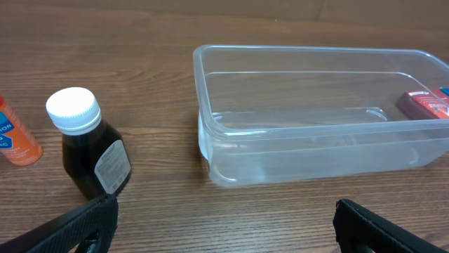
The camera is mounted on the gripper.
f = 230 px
If the orange bottle @ (21, 148) tows the dark bottle @ (95, 161) behind it, which way is the pair heading in the image, left or right? left
Pulling a string tight with the dark bottle @ (95, 161) as the anchor and the orange bottle @ (21, 148) as the far end, which way does it stretch in the image, left or right? left
With fake shallow focus locked on the nearest part of the scene, which of the white cap @ (74, 112) or the orange bottle @ (21, 148) would look crisper? the white cap
With view-space z negative in front of the camera, would the white cap @ (74, 112) or the orange bottle @ (21, 148) have a z of greater magnitude? Answer the white cap @ (74, 112) or the orange bottle @ (21, 148). the orange bottle
Moving the white cap @ (74, 112) the greatest distance sideways to touch a side border, which border, right or left, would it touch? right
